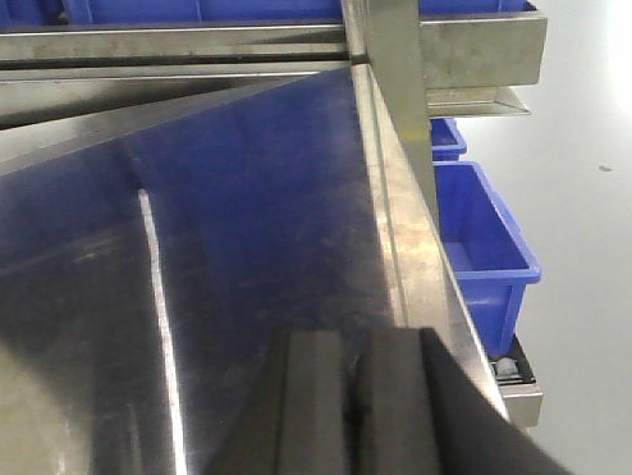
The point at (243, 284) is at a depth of 0.318 metres.
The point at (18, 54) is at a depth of 0.593 metres.
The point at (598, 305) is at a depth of 1.284 metres.
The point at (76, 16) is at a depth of 0.600 metres.
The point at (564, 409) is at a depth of 1.114 metres.
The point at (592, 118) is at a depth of 1.934 metres.
